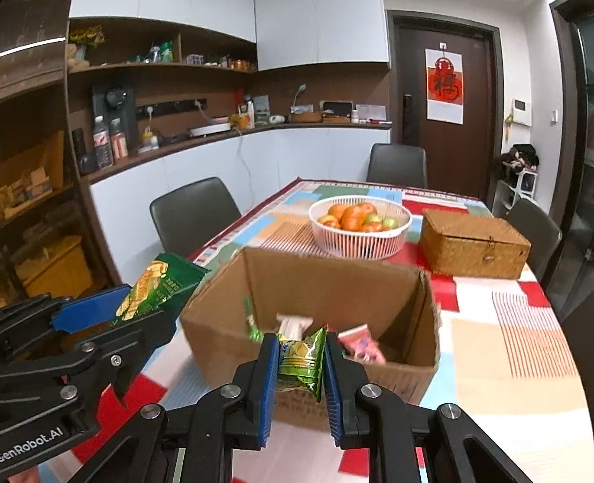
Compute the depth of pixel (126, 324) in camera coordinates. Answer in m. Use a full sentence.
Pixel (126, 324) sits 0.094 m from the camera.
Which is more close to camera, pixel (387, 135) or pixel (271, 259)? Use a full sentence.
In this photo, of pixel (387, 135) and pixel (271, 259), the one closer to the camera is pixel (271, 259).
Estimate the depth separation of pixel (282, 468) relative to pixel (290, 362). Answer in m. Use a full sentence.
Along the optical axis, pixel (282, 468) is offset behind pixel (290, 362) by 0.113 m.
